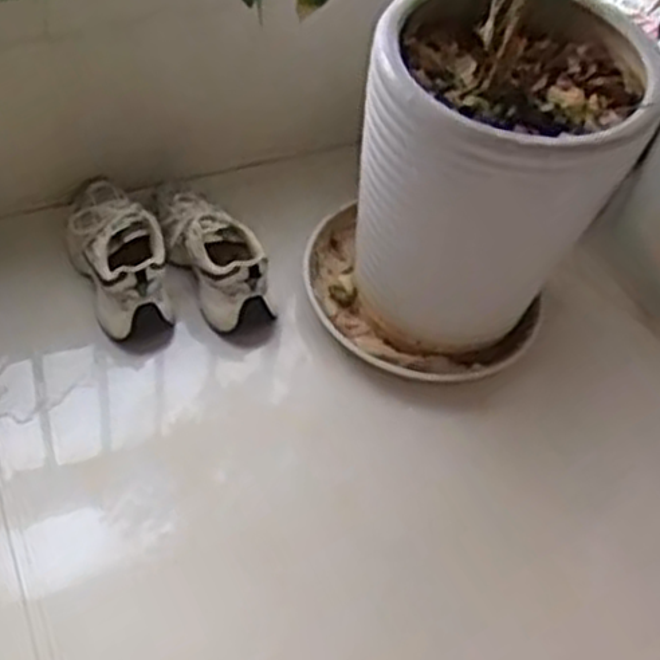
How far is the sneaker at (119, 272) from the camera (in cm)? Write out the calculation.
Edge pixels: (92, 180), (145, 341)
Actual size across the line of sight ~ 22.8 cm
Apparent size = sqrt((145 - 92)**2 + (341 - 180)**2) = 169 px
Focal length ~ 1010 px
Depth = focal length * actual size / apparent size = 1010 * 22.8 / 169 = 136.3 cm
